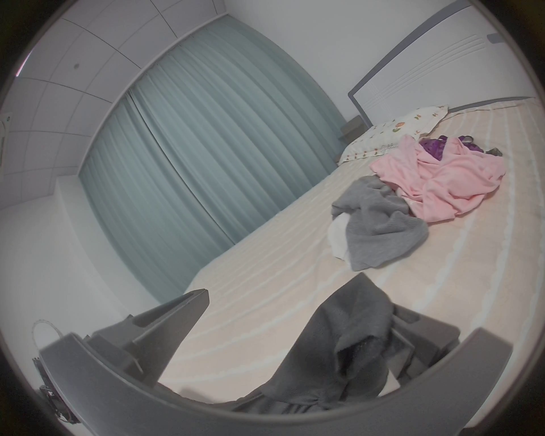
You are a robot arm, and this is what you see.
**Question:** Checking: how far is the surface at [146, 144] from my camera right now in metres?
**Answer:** About 1.22 m.

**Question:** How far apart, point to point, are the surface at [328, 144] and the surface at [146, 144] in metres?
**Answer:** About 1.98 m.

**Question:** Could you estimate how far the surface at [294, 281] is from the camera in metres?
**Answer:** About 0.33 m.

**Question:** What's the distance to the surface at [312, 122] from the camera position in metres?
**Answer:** About 1.28 m.

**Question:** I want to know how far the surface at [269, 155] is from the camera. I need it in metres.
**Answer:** About 1.31 m.

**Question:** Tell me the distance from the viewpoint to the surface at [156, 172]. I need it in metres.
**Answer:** About 1.29 m.

